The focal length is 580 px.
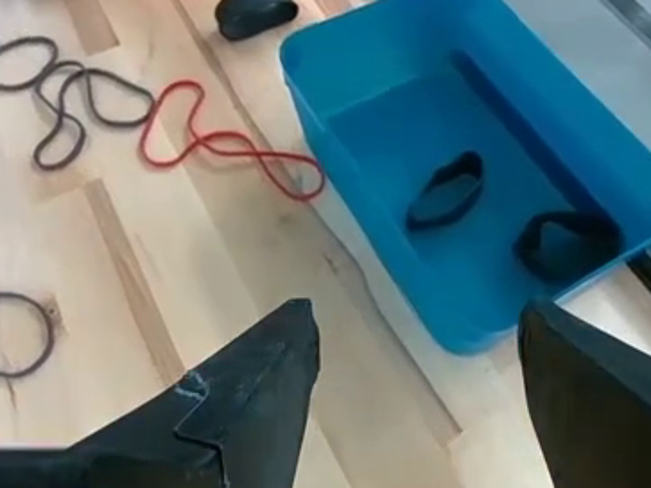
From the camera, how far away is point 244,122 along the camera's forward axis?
358 millimetres

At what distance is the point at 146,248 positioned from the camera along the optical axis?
12.67 inches

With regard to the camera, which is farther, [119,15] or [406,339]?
[119,15]

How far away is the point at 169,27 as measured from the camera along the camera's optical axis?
1.304ft

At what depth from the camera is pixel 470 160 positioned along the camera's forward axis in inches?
12.29

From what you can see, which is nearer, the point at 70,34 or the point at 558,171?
the point at 558,171

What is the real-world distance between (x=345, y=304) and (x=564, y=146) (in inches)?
5.78

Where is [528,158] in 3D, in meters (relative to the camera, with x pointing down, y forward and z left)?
(-0.050, 0.333, -0.119)

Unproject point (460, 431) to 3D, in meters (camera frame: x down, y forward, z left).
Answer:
(0.087, 0.270, -0.063)

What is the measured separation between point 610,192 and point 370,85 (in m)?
0.153

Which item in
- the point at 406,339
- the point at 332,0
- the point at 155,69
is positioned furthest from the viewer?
the point at 332,0

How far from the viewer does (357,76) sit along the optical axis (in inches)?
13.53

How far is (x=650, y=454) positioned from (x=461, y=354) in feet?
0.722

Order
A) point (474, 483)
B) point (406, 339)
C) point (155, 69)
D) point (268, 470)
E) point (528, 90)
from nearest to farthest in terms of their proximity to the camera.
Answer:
point (268, 470) < point (474, 483) < point (406, 339) < point (528, 90) < point (155, 69)

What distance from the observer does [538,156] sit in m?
0.328

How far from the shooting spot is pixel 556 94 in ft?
0.974

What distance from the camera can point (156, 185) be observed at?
340mm

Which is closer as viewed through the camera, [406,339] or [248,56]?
[406,339]

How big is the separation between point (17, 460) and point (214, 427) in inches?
1.06

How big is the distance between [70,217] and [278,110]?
0.134 m

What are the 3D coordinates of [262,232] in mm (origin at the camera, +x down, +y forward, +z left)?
(-7, 323, 33)

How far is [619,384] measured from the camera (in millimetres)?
71

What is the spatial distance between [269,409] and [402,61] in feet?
1.025
